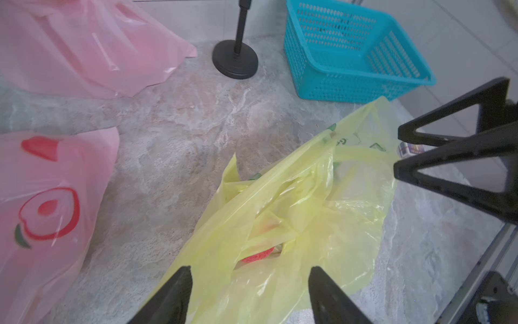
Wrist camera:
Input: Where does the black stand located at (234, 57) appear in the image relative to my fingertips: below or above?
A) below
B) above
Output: B)
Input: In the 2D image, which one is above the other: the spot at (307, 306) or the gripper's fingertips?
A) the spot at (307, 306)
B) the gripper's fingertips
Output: B)
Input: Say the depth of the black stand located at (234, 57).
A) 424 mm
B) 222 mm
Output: A)
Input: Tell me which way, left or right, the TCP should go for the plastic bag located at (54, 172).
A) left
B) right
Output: A)
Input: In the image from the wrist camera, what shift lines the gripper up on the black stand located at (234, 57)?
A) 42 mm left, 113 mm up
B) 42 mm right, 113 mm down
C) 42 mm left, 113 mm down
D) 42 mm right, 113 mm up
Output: A)
